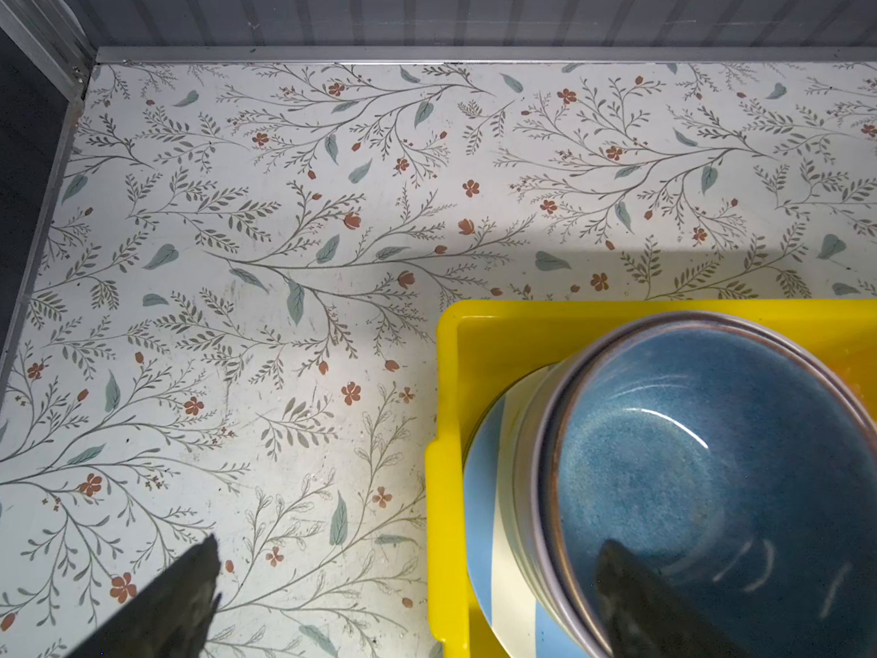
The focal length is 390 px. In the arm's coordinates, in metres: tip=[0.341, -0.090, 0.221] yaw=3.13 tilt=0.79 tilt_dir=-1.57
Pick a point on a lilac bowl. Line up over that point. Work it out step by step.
Lilac bowl: pixel (537, 476)
Where the gripper would land: (400, 509)
Error right in the image ≈ 0.056 m
Error up in the image ≈ 0.021 m
Image right, in the arm's axes = (cos(yaw), sin(yaw)) = (cos(3.13), sin(3.13)) = (-1.000, 0.012)
Image up, in the arm's axes = (-sin(yaw), cos(yaw)) = (-0.012, -1.000)
Move = error right × image right + error up × image up = 0.056 × (-1.000, 0.012) + 0.021 × (-0.012, -1.000) = (-0.056, -0.020) m
New position = tip + move = (0.341, -0.090) + (-0.056, -0.020) = (0.285, -0.110) m
Distance to move = √((-0.056)² + (-0.020)²) = 0.059 m
Lined up before moving (within 0.02 m)? 0.059 ≥ 0.02, so no
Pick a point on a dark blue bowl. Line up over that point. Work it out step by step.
Dark blue bowl: pixel (714, 476)
Where the gripper would land: (400, 509)
Error right in the image ≈ 0.167 m
Error up in the image ≈ 0.021 m
Image right, in the arm's axes = (cos(yaw), sin(yaw)) = (cos(3.13), sin(3.13)) = (-1.000, 0.012)
Image up, in the arm's axes = (-sin(yaw), cos(yaw)) = (-0.012, -1.000)
Move = error right × image right + error up × image up = 0.167 × (-1.000, 0.012) + 0.021 × (-0.012, -1.000) = (-0.167, -0.019) m
New position = tip + move = (0.341, -0.090) + (-0.167, -0.019) = (0.174, -0.109) m
Distance to move = √((-0.167)² + (-0.019)²) = 0.168 m
Lined up before moving (within 0.02 m)? 0.168 ≥ 0.02, so no
